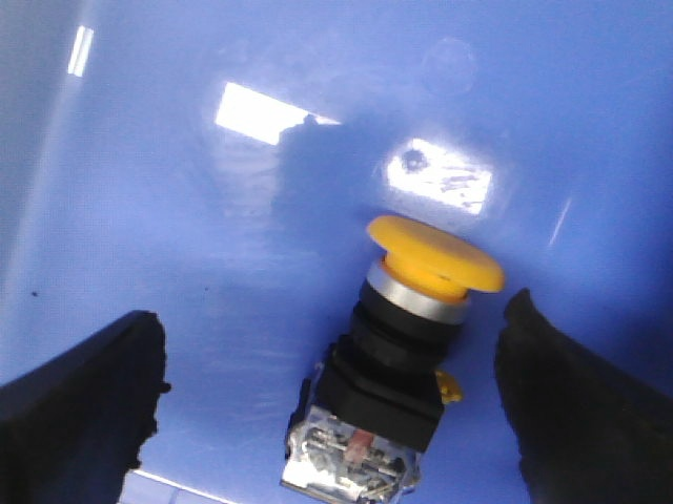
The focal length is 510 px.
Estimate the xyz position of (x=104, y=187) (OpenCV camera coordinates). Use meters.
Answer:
(-0.071, -0.013, 0.159)

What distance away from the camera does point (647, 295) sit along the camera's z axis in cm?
15.7

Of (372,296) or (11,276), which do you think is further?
(11,276)

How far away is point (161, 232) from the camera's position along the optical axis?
6.33 inches

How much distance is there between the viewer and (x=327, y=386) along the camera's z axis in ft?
0.452

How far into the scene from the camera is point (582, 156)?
0.154 meters

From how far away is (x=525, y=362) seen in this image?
4.06 inches

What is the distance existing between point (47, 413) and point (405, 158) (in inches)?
4.44

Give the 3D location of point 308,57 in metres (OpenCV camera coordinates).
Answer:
(-0.008, -0.051, 0.152)

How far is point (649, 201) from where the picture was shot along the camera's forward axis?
154mm

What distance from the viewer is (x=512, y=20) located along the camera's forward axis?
149 millimetres

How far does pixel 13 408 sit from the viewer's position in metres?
0.070

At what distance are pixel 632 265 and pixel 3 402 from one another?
0.526 feet

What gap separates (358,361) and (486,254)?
0.046 meters

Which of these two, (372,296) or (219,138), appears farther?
(219,138)

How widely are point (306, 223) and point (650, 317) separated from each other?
108 millimetres

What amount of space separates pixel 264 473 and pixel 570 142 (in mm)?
142

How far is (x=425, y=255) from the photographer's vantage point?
127 mm

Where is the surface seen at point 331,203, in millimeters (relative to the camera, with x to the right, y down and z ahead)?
(-2, -8, 158)

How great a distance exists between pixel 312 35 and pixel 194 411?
124 millimetres
